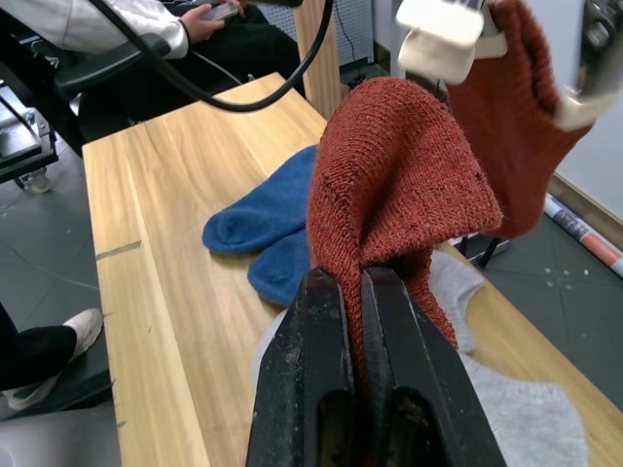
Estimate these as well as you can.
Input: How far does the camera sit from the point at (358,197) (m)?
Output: 0.090 m
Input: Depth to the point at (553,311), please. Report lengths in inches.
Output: 35.8 in
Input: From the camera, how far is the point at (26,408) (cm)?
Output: 90.5 cm
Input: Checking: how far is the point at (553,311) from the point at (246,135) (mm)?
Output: 858 mm
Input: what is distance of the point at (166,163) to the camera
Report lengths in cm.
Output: 45.9 cm
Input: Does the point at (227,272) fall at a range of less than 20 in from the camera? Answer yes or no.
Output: yes
